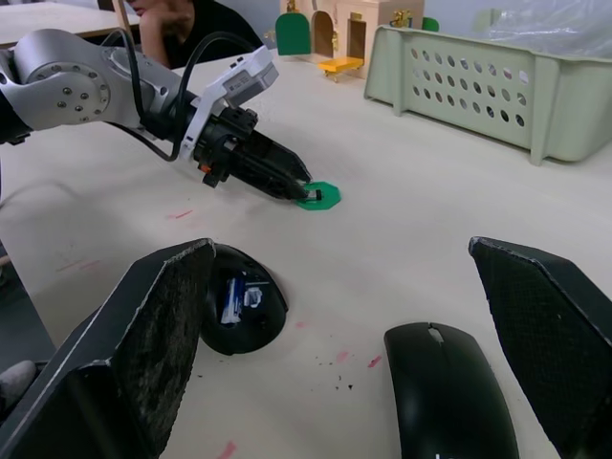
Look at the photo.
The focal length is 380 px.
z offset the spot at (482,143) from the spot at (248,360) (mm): 219
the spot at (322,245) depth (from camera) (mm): 309
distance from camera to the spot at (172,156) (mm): 336
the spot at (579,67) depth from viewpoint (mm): 341
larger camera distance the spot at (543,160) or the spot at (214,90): spot at (543,160)
